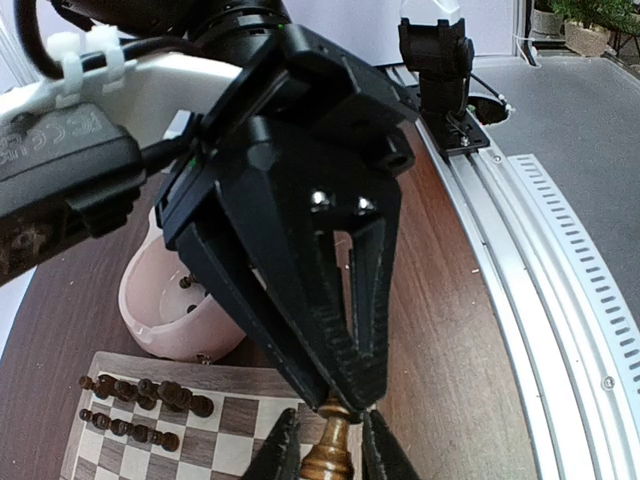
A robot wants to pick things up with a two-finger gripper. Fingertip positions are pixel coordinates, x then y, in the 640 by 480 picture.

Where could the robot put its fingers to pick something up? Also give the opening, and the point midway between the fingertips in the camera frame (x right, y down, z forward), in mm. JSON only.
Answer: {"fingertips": [[156, 456], [180, 427]], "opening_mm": 33, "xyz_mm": [-125, 150, 212]}

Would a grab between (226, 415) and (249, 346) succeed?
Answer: No

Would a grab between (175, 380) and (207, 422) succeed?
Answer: Yes

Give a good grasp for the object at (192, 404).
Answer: [[178, 423], [199, 380]]

